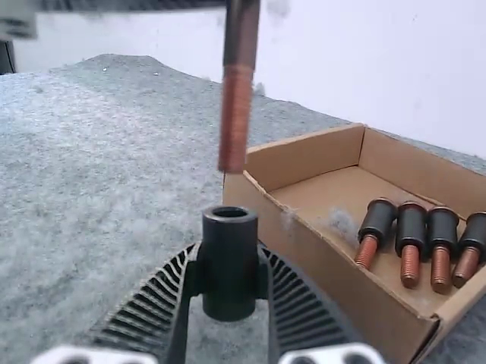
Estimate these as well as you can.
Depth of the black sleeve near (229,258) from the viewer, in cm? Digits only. 10.9
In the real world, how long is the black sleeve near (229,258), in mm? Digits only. 38
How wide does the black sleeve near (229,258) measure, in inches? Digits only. 0.7
